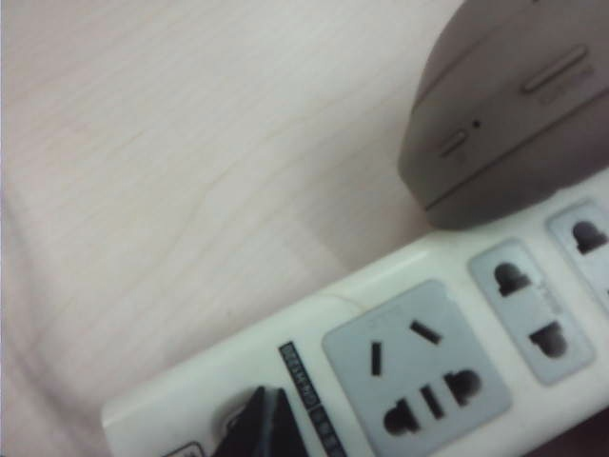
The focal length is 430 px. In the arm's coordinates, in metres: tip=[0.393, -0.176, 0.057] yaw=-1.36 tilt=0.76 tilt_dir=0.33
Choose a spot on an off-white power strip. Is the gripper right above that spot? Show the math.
Off-white power strip: at (463, 347)
Where the gripper would land: (270, 402)
Gap right in the picture ≈ 0.041 m
Gap up in the picture ≈ 0.013 m
Picture right, in the arm's axes = (cos(yaw), sin(yaw)) = (cos(-1.36), sin(-1.36)) = (0.209, -0.978)
Picture up, in the arm's axes = (-sin(yaw), cos(yaw)) = (0.978, 0.209)
Move = gap right × picture right + gap up × picture up = 0.041 × (0.209, -0.978) + 0.013 × (0.978, 0.209) = (0.021, -0.037) m
Target = tip + move = (0.393, -0.176) + (0.021, -0.037) = (0.414, -0.213) m
Distance to move = √(0.021² + (-0.037)²) = 0.043 m
Lined up (within 0.02 m)? 0.043 ≥ 0.02, so no
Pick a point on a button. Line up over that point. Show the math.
Button: at (580, 51)
Where the gripper would land: (270, 402)
Gap right in the picture ≈ 0.053 m
Gap up in the picture ≈ 0.056 m
Picture right, in the arm's axes = (cos(yaw), sin(yaw)) = (cos(-1.36), sin(-1.36)) = (0.209, -0.978)
Picture up, in the arm's axes = (-sin(yaw), cos(yaw)) = (0.978, 0.209)
Move = gap right × picture right + gap up × picture up = 0.053 × (0.209, -0.978) + 0.056 × (0.978, 0.209) = (0.066, -0.040) m
Target = tip + move = (0.393, -0.176) + (0.066, -0.040) = (0.459, -0.216) m
Distance to move = √(0.066² + (-0.040)²) = 0.077 m
Lined up to begin with (within 0.02 m)? 0.077 ≥ 0.02, so no
